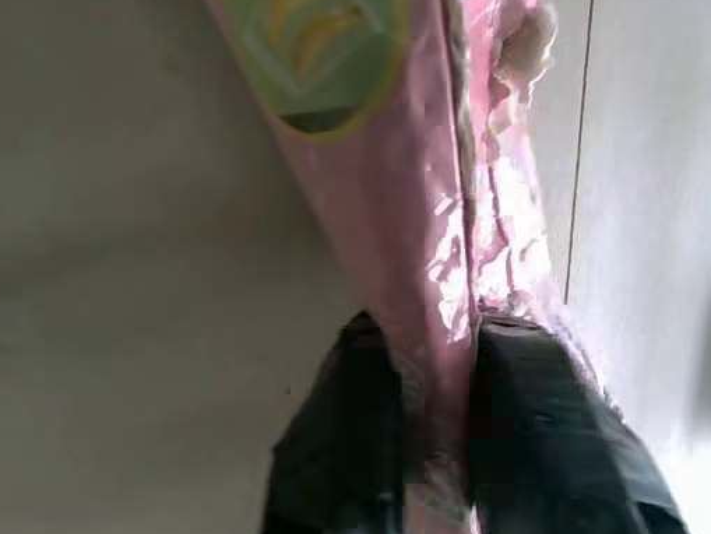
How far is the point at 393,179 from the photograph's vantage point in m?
0.057

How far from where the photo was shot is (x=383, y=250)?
0.203 feet

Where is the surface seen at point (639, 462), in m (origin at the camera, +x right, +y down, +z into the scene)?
(0.031, 0.021, 0.058)

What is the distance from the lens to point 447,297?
0.062m

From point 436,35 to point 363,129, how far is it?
0.011m

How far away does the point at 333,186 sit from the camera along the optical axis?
0.204 feet

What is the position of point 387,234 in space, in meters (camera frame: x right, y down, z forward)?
(0.004, -0.004, 0.060)

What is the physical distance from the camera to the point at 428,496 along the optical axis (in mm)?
77

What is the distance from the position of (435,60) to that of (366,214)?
0.017m

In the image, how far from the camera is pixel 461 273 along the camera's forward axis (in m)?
0.062

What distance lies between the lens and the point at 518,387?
63 millimetres

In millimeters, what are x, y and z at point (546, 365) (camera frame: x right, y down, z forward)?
(23, 12, 66)

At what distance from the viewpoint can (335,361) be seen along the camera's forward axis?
67 mm

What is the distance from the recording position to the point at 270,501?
60mm
